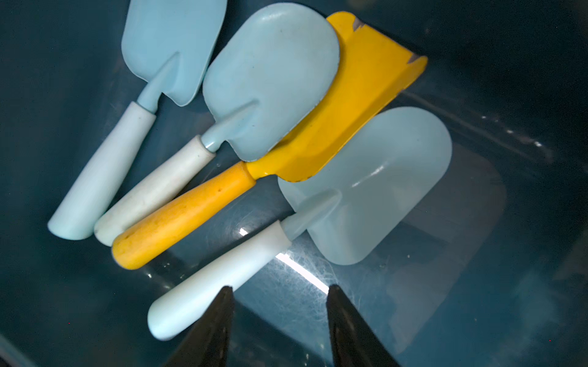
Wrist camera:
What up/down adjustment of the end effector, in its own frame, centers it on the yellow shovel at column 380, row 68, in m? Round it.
up: 0.09 metres
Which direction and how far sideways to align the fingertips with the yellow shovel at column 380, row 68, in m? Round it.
right: 0.05 metres
